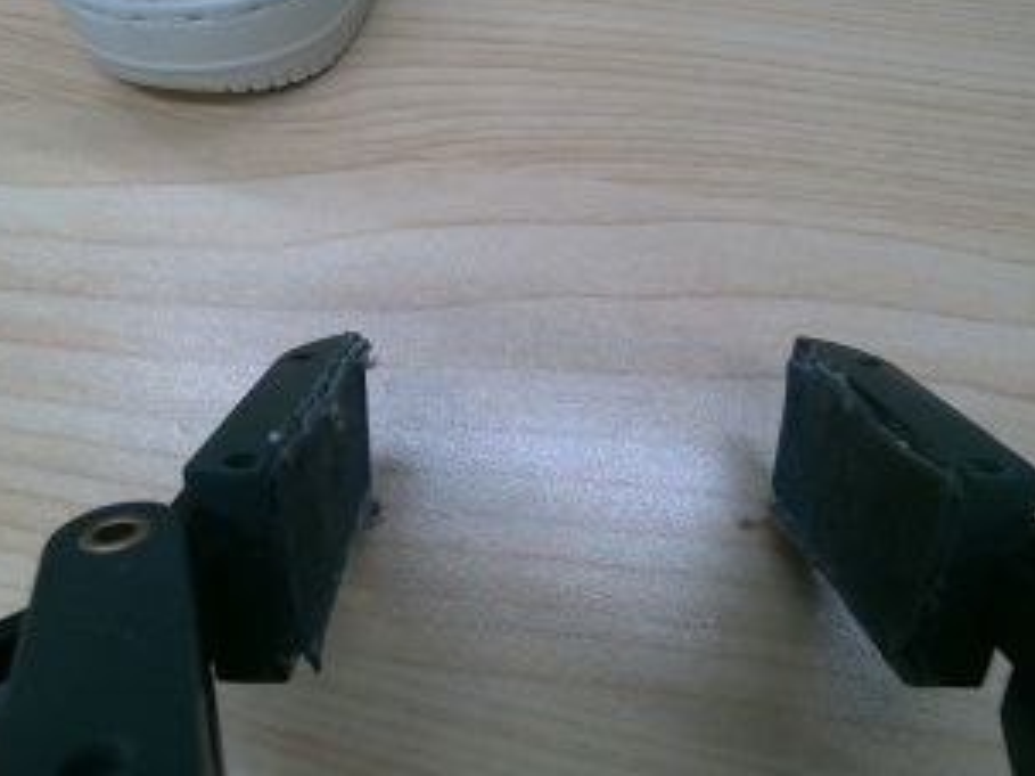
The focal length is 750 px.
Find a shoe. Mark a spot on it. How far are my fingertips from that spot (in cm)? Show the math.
Where the fingertips would meet: pixel (573, 408), depth: about 11.2 cm
Shoe: pixel (192, 22), depth: about 12.7 cm
Forward = object depth - fingertip depth = 12.7 - 11.2 = 1.5 cm
Right of the fingertips: about -6.4 cm
Down from the fingertips: about -6.5 cm
Distance = sqrt(forward^2 + right^2 + down^2) = sqrt(1.5^2 + (-6.4)^2 + (-6.5)^2) = 9.2 cm
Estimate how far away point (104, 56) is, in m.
0.136
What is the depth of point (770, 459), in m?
0.110
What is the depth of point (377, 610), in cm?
9.9
